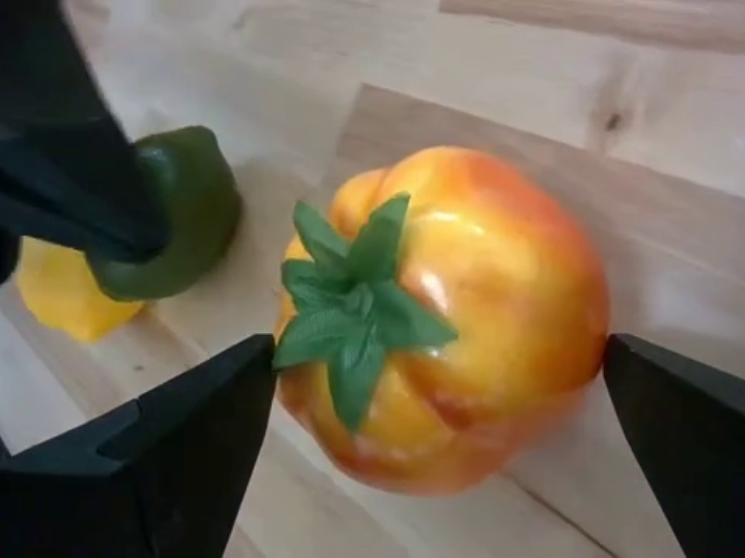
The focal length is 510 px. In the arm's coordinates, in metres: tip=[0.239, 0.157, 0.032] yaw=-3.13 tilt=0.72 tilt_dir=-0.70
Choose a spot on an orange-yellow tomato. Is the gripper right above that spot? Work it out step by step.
Orange-yellow tomato: pixel (453, 357)
Where the gripper would land: (454, 361)
Gap right in the picture ≈ 0.006 m
Gap up in the picture ≈ 0.002 m
Picture right, in the arm's axes = (cos(yaw), sin(yaw)) = (cos(-3.13), sin(-3.13)) = (-1.000, -0.012)
Picture up, in the arm's axes = (-sin(yaw), cos(yaw)) = (0.012, -1.000)
Move = gap right · picture right + gap up · picture up = 0.006 · (-1.000, -0.012) + 0.002 · (0.012, -1.000) = (-0.006, -0.002) m
Goal = tip + move = (0.239, 0.157) + (-0.006, -0.002) = (0.233, 0.155) m
Length of the move = √((-0.006)² + (-0.002)²) = 0.006 m
Lined up (within 0.02 m)? 0.006 < 0.02, so yes
